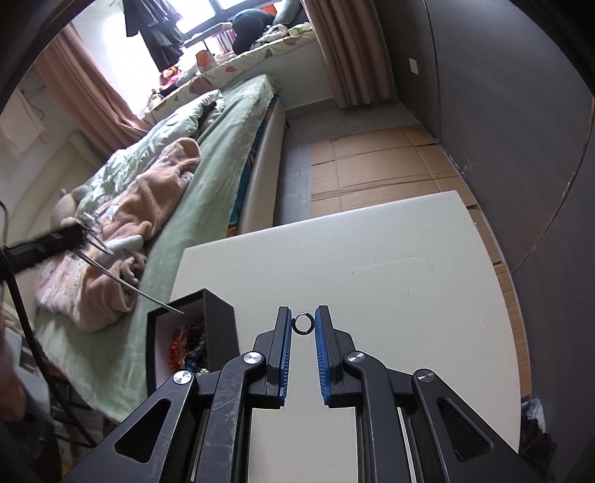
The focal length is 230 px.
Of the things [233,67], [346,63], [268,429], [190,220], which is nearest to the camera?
[268,429]

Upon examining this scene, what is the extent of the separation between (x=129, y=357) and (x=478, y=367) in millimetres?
481

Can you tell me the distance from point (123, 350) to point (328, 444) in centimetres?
37.5

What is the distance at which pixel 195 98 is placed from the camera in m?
1.269

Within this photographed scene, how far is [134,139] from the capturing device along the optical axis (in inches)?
53.95

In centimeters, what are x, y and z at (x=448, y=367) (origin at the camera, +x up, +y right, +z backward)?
(-9.8, 13.1, -15.5)

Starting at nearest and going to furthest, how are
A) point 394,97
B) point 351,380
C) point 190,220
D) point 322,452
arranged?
point 351,380 < point 322,452 < point 190,220 < point 394,97

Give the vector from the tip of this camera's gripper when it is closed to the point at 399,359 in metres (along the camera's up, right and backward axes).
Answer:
(-0.057, 0.088, -0.049)

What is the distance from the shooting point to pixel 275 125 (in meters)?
1.060

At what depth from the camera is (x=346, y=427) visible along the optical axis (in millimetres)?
160

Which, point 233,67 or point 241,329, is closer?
point 241,329

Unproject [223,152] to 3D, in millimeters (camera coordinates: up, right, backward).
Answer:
(295, -218, -577)

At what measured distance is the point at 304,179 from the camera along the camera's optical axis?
1.064 metres

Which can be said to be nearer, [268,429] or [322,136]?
[268,429]

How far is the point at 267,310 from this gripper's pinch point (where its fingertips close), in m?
0.134

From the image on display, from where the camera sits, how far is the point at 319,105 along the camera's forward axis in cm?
138.5

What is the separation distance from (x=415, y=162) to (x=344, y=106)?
71.8 centimetres

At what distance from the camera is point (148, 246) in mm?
425

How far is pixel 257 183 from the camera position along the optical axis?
74.3 cm

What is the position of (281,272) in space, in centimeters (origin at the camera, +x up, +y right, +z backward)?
(-2.0, -2.3, -27.4)

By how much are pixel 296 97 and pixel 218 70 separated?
1.977 feet

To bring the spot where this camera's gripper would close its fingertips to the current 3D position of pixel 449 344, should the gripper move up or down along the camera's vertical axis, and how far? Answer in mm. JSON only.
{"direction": "down", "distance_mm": 44}

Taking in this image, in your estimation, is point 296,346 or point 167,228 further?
point 167,228

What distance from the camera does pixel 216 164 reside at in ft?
1.769

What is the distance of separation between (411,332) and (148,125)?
2172 millimetres

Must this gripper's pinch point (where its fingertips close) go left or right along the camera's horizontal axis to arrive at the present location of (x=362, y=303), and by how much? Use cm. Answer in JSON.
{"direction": "right", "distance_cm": 6.0}

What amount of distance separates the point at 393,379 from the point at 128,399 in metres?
0.407
